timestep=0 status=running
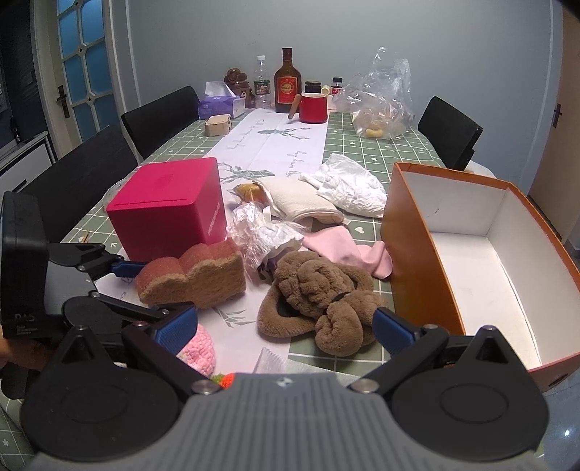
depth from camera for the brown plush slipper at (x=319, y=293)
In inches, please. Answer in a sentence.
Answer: The range from the camera to the brown plush slipper at (x=319, y=293) is 10.2 in.
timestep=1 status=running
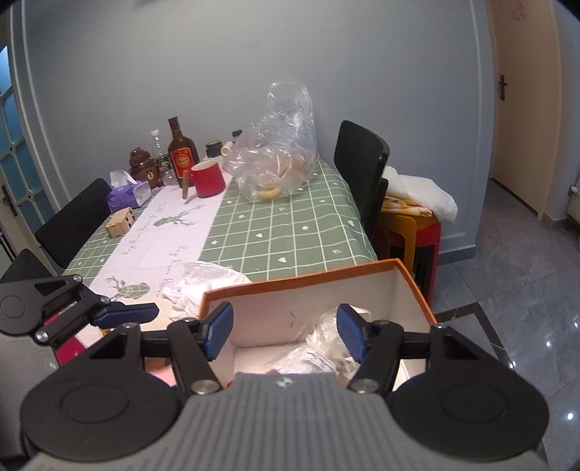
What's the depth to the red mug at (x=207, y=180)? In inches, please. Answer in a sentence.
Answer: The red mug at (x=207, y=180) sits 29.7 in from the camera.
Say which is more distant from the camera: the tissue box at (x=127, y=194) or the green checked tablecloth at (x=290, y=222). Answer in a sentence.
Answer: Of the tissue box at (x=127, y=194) and the green checked tablecloth at (x=290, y=222), the one sitting further away is the tissue box.
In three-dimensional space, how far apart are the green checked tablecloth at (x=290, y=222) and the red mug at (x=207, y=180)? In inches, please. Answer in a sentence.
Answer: The distance separating the green checked tablecloth at (x=290, y=222) and the red mug at (x=207, y=180) is roughly 12.7 in.
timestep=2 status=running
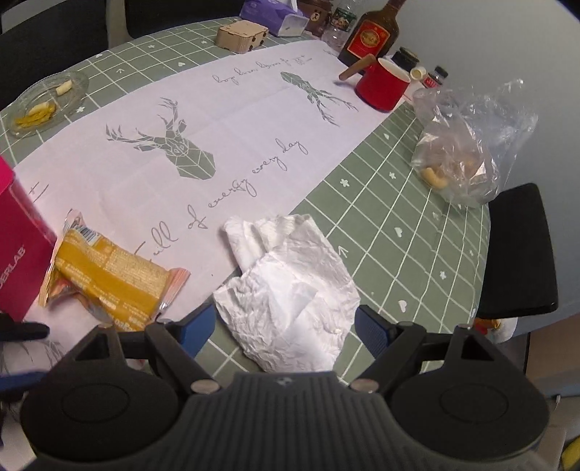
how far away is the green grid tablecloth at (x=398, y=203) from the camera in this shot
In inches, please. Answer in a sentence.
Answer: The distance between the camera and the green grid tablecloth at (x=398, y=203) comes out to 14.9 in.
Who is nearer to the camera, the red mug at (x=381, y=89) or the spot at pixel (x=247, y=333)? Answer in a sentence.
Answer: Between the red mug at (x=381, y=89) and the spot at pixel (x=247, y=333), the lens is nearest to the spot at pixel (x=247, y=333).
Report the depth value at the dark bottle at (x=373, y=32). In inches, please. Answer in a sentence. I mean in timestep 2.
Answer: In camera coordinates, the dark bottle at (x=373, y=32) has a depth of 18.0 in.
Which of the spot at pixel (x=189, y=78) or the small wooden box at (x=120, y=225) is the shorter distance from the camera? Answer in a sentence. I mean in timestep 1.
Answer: Of the spot at pixel (x=189, y=78) and the small wooden box at (x=120, y=225), the one in front from the camera's view is the small wooden box at (x=120, y=225).
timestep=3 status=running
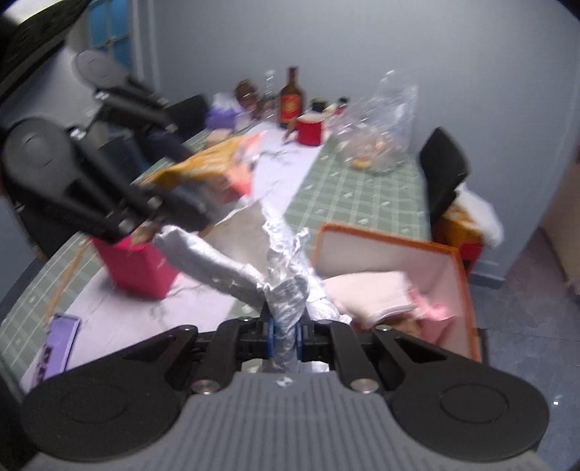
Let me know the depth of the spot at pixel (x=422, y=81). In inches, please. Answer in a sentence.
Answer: Along the camera's viewing axis, the spot at pixel (x=422, y=81) is 32.1 in out.
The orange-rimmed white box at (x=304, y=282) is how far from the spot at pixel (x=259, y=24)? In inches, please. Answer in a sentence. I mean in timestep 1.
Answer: Measured in 3D, the distance from the spot at pixel (x=259, y=24) to the orange-rimmed white box at (x=304, y=282) is 36.6 in.
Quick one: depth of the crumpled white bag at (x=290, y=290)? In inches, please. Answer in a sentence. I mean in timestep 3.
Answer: The crumpled white bag at (x=290, y=290) appears at a camera distance of 4.4 in.
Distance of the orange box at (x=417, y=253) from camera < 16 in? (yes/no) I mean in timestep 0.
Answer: Yes
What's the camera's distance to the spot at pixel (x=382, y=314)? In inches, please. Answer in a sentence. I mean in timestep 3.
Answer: The spot at pixel (x=382, y=314) has a depth from the camera of 12.3 in.
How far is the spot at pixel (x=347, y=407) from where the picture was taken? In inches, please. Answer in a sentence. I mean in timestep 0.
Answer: The spot at pixel (x=347, y=407) appears at a camera distance of 1.7 in.
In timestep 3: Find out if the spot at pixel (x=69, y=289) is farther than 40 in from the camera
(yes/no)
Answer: No
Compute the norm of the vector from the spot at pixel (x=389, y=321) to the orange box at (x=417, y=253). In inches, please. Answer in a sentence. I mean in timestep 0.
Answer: A string stretched from the spot at pixel (x=389, y=321) to the orange box at (x=417, y=253) would measure 5.8 in.
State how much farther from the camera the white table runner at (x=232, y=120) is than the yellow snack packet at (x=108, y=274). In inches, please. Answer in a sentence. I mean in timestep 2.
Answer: The distance from the camera to the white table runner at (x=232, y=120) exceeds that to the yellow snack packet at (x=108, y=274) by 6.3 in.
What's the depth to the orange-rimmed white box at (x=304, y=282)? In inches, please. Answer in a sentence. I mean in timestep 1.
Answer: The camera depth at the orange-rimmed white box at (x=304, y=282) is 11.0 in.
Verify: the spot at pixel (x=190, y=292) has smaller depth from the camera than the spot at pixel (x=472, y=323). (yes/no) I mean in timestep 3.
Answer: No
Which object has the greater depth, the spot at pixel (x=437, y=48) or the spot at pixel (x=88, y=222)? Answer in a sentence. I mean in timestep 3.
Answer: Of the spot at pixel (x=437, y=48) and the spot at pixel (x=88, y=222), the one sitting further away is the spot at pixel (x=437, y=48).
